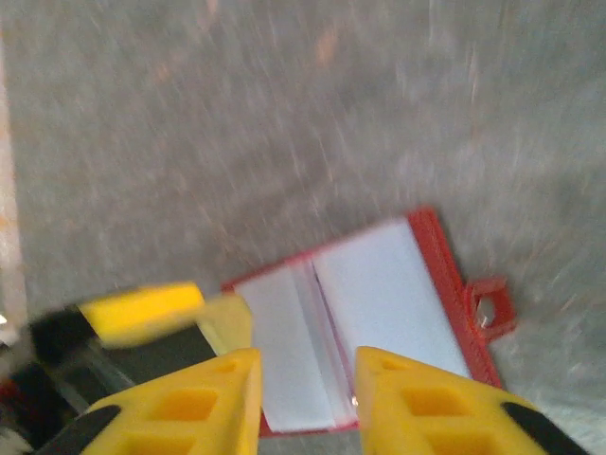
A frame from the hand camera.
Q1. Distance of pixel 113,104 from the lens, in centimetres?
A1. 35.8 cm.

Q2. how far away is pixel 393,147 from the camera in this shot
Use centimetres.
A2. 19.3 cm.

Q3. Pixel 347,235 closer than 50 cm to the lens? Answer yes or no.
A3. Yes.

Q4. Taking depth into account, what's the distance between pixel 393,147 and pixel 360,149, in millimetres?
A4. 19 mm.

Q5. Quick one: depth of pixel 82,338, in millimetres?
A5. 180 mm.

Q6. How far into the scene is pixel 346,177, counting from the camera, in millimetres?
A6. 211 mm.

